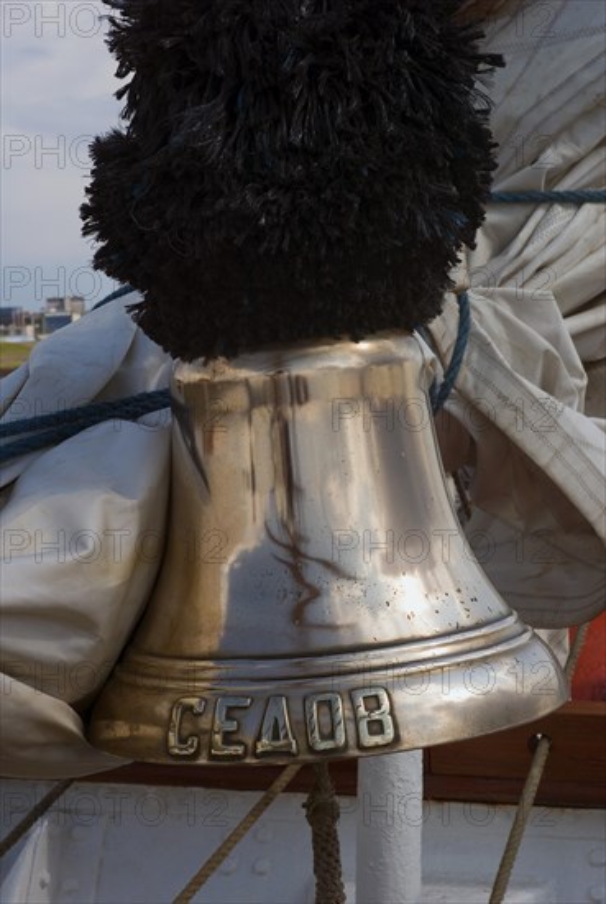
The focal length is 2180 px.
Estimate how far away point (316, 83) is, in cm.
176.3
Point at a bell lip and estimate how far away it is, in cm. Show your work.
Position in the image: (408, 702)
Edge pixels: (89, 728), (569, 689)
Size in the image = √((569 − 89)² + (728 − 689)²) = 482 px
True size ≈ 39.6 cm
Distance from the camera = focal length × true size ÷ size in the image = 2180 × 39.6 ÷ 482 = 179.1 cm
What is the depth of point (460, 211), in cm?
187.0
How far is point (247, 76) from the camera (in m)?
1.774
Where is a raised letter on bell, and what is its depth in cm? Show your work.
Position in the image: (227, 727)
Edge pixels: (224, 758), (230, 697)
Size in the image = √((230 − 224)² + (758 − 697)²) = 61 px
True size ≈ 4.9 cm
Distance from the camera = focal length × true size ÷ size in the image = 2180 × 4.9 ÷ 61 = 175.1 cm
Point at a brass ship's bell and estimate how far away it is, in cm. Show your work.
Position in the image: (317, 577)
Edge pixels: (304, 344), (321, 758)
Size in the image = √((321 − 304)² + (758 − 344)²) = 414 px
True size ≈ 34.9 cm
Distance from the camera = focal length × true size ÷ size in the image = 2180 × 34.9 ÷ 414 = 183.8 cm
